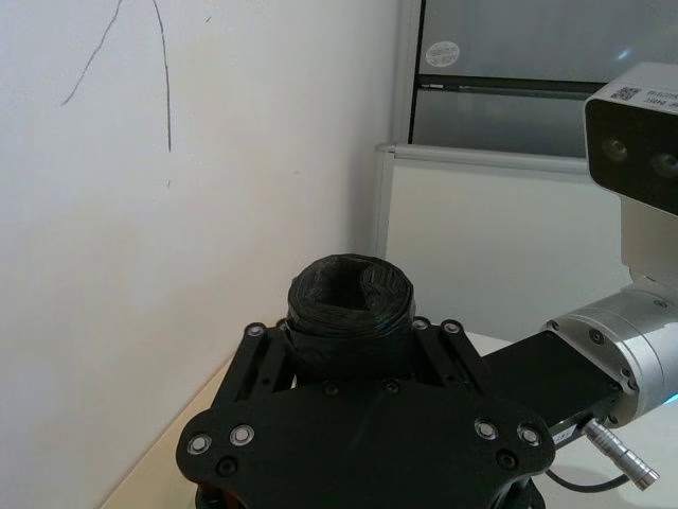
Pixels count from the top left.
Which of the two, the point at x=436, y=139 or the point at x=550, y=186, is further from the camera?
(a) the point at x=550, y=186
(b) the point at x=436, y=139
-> (b) the point at x=436, y=139
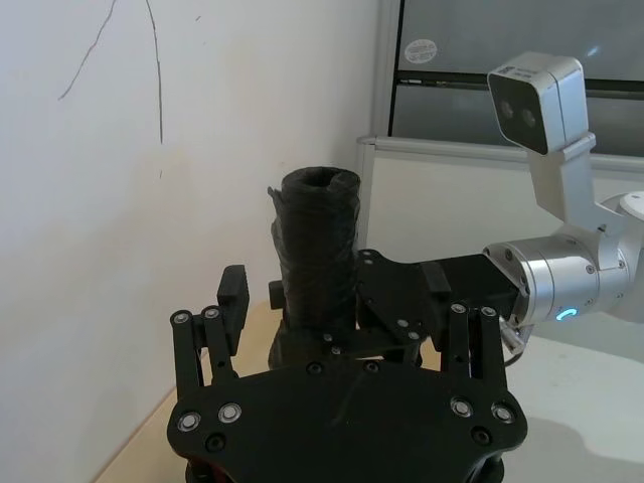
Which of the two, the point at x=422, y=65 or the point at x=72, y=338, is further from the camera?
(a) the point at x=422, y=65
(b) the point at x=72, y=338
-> (a) the point at x=422, y=65
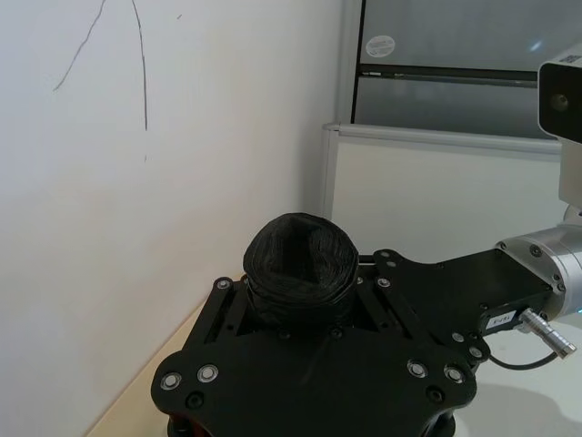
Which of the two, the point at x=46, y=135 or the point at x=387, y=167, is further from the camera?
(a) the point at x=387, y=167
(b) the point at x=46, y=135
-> (a) the point at x=387, y=167
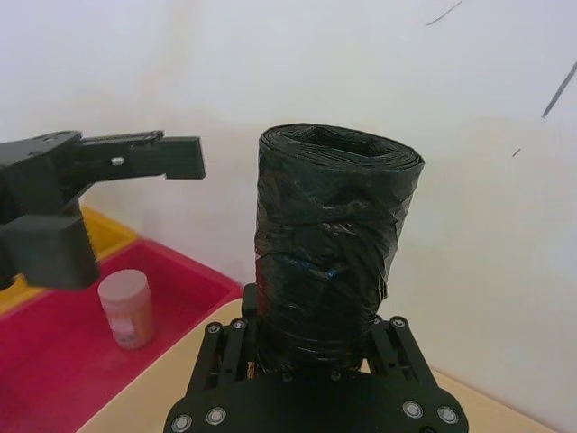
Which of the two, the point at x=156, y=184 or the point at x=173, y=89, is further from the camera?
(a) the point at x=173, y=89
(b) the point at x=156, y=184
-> (b) the point at x=156, y=184
